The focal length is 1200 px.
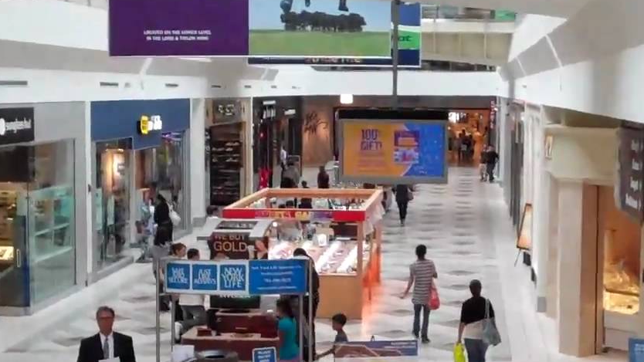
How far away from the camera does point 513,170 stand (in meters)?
32.4

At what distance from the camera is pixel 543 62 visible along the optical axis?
706 inches

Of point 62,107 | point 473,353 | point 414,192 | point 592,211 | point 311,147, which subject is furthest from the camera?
point 311,147

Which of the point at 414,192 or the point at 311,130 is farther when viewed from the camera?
the point at 311,130

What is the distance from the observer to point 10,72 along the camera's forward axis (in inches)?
697

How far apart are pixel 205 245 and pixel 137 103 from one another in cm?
335

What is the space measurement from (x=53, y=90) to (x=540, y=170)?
26.9ft

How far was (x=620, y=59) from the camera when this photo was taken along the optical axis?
995 centimetres

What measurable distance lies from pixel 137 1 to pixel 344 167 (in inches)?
147

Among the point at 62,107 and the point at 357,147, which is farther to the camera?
the point at 62,107

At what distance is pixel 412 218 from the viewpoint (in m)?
32.8

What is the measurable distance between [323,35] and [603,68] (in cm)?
835

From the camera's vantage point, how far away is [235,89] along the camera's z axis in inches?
1353

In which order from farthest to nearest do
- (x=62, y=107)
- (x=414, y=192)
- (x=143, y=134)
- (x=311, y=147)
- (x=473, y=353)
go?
(x=311, y=147) > (x=414, y=192) > (x=143, y=134) > (x=62, y=107) > (x=473, y=353)

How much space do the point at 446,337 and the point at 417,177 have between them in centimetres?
240

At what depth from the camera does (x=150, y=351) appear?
1598 cm

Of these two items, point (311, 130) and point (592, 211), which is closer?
point (592, 211)

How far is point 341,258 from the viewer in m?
19.0

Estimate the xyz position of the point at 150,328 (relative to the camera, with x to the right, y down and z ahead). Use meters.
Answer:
(-2.51, 2.16, 17.63)

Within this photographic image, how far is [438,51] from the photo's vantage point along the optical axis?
27431mm

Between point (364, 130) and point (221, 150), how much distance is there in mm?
19391

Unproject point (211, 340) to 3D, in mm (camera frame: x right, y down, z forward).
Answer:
(-1365, 1975, 14933)

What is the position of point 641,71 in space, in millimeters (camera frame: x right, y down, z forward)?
(2369, -815, 8842)
